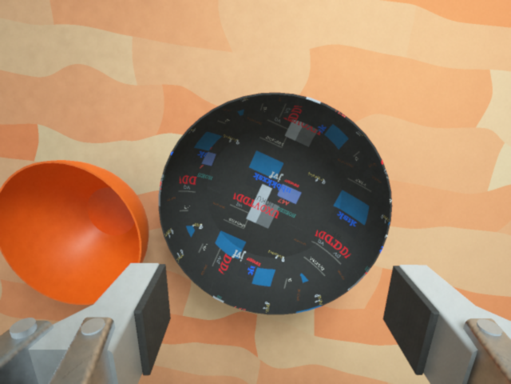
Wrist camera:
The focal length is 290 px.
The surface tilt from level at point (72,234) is 49°.
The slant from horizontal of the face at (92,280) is 67°.
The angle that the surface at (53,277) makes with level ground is 75°.
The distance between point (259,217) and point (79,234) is 14 centimetres.
